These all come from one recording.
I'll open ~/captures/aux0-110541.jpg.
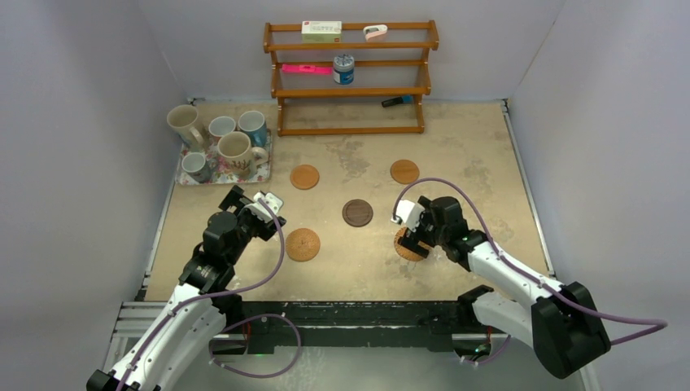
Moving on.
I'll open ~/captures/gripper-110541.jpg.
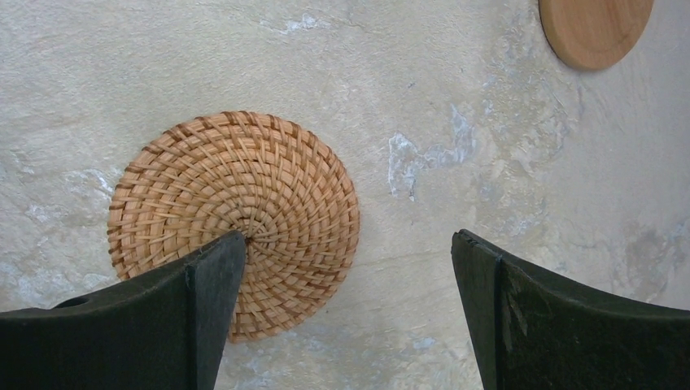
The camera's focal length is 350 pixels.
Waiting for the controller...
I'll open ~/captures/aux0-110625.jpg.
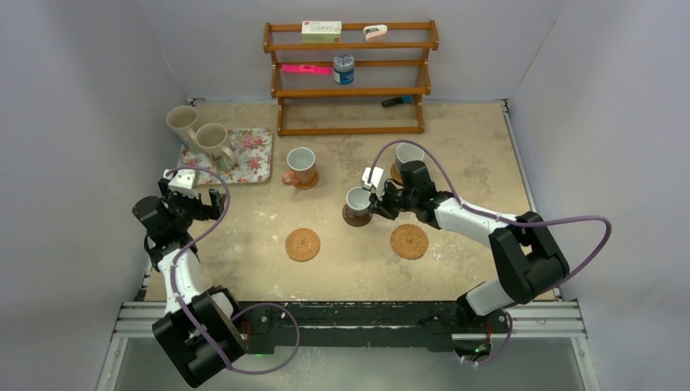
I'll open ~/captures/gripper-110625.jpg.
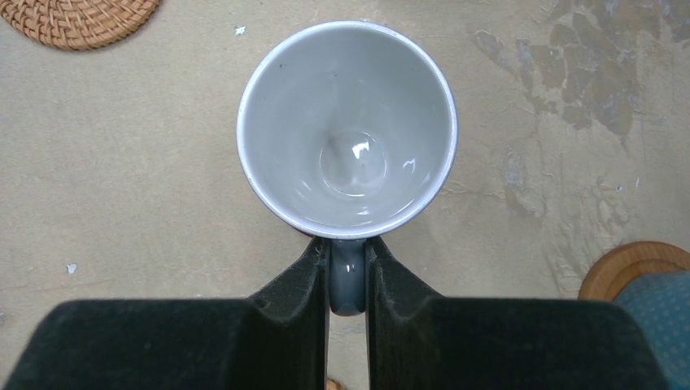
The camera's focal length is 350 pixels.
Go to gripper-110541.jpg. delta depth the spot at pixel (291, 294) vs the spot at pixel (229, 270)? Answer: 1.6 inches.
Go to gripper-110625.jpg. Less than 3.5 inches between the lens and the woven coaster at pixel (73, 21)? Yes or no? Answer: No.
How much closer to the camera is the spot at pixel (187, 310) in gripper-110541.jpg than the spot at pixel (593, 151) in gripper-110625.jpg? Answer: 4.8 inches.
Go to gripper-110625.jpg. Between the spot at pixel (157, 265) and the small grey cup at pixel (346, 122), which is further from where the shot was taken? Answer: The spot at pixel (157, 265).
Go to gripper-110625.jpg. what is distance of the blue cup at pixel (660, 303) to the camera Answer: 6.8 inches.
